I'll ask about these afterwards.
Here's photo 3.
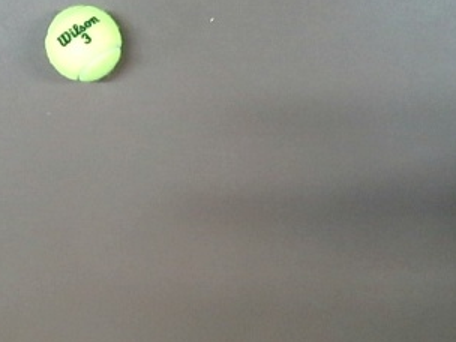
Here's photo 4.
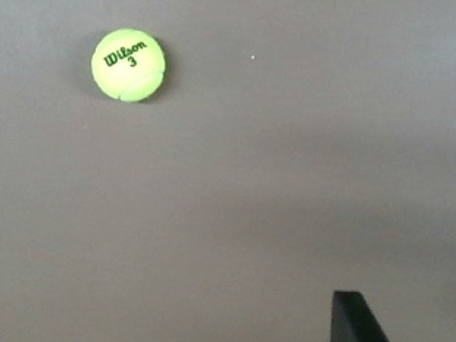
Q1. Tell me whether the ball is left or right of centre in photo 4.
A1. left

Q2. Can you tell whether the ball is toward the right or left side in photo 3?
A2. left

